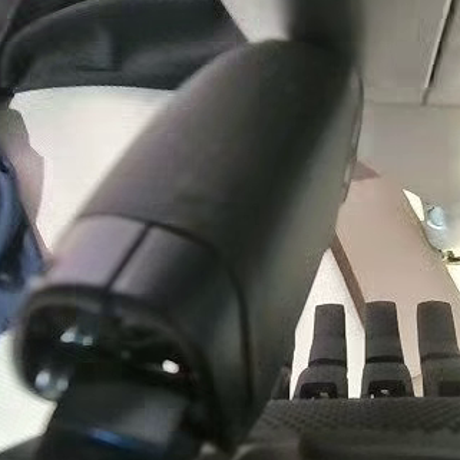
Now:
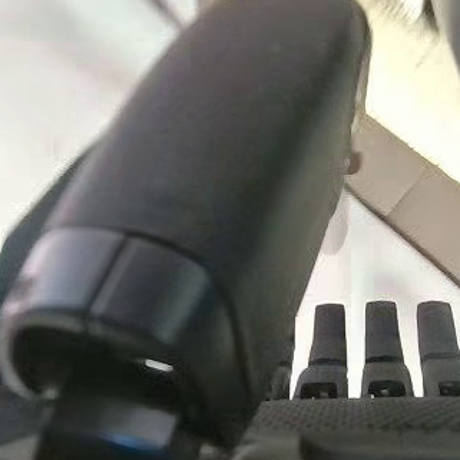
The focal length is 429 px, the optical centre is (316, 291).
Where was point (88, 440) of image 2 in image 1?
on the gripper
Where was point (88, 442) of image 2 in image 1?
on the gripper
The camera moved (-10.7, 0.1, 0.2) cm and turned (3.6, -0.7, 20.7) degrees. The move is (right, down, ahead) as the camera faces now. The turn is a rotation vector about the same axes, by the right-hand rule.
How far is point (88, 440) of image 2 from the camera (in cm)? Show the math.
Same point in image 1: it moves with the camera, so can't triangulate
Depth: about 5.2 cm
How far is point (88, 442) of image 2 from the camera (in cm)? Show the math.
Same point in image 1: it moves with the camera, so can't triangulate
Depth: about 5.2 cm
